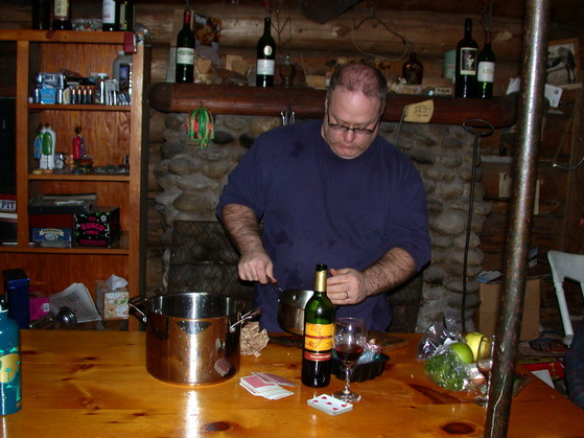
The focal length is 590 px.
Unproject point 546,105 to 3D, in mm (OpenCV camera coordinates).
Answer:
(1601, -715, 3697)

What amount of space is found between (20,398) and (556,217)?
355 cm

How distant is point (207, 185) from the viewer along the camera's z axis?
3.41m

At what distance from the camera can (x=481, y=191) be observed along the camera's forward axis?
11.9ft

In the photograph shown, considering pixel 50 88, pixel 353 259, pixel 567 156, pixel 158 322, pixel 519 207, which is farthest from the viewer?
pixel 567 156

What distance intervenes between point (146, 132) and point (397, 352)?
2.32 metres

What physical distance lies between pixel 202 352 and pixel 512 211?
2.95 feet

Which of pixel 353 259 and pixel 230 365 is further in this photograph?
pixel 353 259

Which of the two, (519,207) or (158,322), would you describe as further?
(158,322)

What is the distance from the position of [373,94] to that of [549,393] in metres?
1.11

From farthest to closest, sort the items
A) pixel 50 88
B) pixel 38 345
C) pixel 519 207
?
pixel 50 88
pixel 38 345
pixel 519 207

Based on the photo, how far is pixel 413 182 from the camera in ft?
7.52

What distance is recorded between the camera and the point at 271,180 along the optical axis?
2.31 metres

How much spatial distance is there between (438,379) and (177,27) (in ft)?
8.65

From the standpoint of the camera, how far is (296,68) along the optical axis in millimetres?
3429

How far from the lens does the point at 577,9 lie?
3.73 metres

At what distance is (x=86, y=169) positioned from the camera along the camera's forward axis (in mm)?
3363

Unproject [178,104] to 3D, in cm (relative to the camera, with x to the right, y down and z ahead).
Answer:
(-63, -63, 325)

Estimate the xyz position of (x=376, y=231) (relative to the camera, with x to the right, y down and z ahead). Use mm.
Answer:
(326, 48, 2262)

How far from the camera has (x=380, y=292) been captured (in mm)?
2034

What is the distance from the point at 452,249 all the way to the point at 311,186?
1.65 m

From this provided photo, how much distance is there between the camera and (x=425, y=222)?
7.31 ft

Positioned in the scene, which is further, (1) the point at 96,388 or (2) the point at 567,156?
(2) the point at 567,156
